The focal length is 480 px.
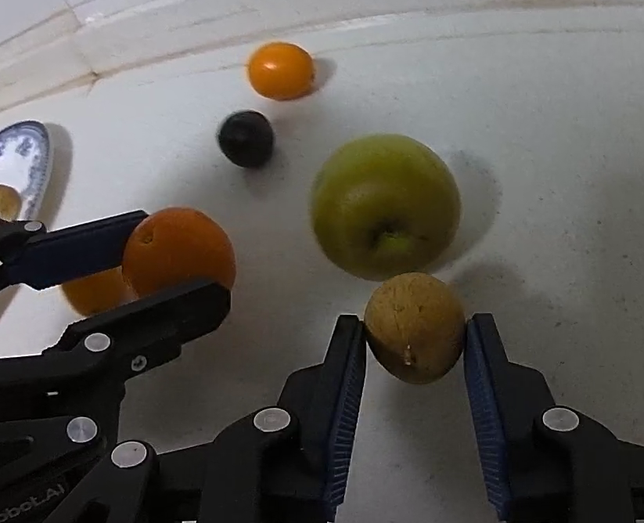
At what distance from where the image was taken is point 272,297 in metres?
0.18

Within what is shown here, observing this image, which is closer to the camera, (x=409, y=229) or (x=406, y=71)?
(x=409, y=229)

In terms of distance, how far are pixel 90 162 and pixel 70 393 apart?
0.22 m

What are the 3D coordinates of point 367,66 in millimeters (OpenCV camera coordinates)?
(22, -104, 243)

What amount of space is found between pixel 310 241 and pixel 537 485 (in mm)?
139

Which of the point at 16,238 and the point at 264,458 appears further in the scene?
the point at 16,238

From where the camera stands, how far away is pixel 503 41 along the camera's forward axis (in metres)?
0.22

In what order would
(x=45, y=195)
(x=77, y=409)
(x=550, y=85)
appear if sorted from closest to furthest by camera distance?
(x=77, y=409)
(x=550, y=85)
(x=45, y=195)

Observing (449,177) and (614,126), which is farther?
(614,126)

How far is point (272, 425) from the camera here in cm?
8.0

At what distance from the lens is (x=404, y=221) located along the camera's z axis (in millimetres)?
139

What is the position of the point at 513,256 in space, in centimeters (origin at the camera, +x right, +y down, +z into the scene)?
(6.6, -0.1, 15.9)

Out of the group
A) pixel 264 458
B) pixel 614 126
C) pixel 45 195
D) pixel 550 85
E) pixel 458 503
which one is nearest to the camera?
pixel 264 458

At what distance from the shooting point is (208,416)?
0.17 metres

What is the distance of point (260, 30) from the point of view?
11.35 inches

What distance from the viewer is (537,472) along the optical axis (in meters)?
0.07

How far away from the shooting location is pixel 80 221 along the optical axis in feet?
0.82

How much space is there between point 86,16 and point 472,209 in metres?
0.33

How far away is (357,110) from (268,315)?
0.11 meters

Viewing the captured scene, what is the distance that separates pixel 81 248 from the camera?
15.1 centimetres

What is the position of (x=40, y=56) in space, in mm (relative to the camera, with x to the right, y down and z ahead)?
(-258, -164, 345)

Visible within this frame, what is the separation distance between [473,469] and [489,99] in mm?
160

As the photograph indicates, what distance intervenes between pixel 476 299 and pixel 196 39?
0.866 feet
